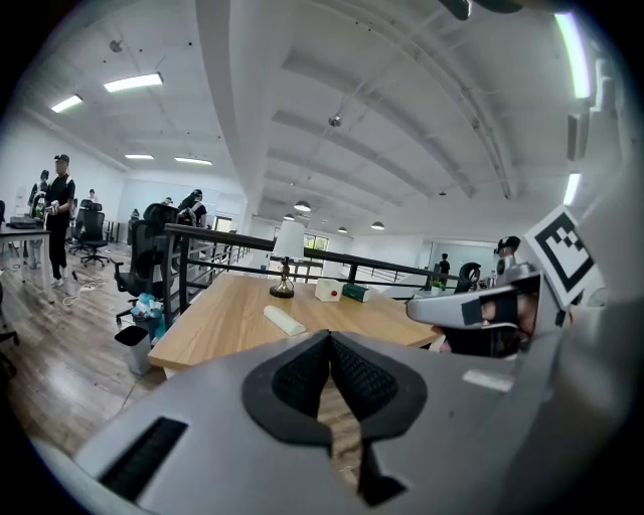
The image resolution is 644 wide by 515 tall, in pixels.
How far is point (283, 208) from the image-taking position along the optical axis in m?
6.18

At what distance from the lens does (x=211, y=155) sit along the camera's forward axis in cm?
359.7

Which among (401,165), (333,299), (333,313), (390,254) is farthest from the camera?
(390,254)

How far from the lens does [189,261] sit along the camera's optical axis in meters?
0.89

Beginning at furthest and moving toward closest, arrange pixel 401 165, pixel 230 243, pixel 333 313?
pixel 401 165 → pixel 230 243 → pixel 333 313

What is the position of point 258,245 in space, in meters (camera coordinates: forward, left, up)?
(1.054, 0.478, 0.081)

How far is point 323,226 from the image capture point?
260.85 inches

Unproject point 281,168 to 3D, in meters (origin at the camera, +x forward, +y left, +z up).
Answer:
(4.477, 1.390, 2.910)

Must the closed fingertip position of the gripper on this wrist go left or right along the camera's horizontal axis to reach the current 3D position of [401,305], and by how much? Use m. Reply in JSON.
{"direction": "right", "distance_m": 0.528}

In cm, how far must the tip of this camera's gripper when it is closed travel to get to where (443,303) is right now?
10.7

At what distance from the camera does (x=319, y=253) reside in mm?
1204

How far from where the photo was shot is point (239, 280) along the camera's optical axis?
2.751 ft

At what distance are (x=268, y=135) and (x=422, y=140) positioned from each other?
3490 mm

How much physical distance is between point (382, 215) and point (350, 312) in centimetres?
599.0

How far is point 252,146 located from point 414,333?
3.26 meters

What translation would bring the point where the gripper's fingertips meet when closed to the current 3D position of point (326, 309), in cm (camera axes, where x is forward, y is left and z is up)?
(58.9, -0.6, -19.6)

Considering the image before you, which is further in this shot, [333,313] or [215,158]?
[215,158]

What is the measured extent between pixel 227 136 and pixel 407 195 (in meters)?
5.33

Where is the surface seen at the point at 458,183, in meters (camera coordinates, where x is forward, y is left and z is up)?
(2.981, -3.540, 1.936)

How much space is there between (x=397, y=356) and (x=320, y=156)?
467.8cm

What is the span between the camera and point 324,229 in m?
6.66

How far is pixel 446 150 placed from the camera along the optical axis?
2.34 metres

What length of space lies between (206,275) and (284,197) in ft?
15.68

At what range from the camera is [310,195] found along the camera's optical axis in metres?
5.88

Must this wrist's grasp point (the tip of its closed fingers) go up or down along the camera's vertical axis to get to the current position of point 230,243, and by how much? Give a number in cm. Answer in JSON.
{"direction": "up", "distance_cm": 14.8}

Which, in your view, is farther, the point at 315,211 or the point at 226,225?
the point at 315,211
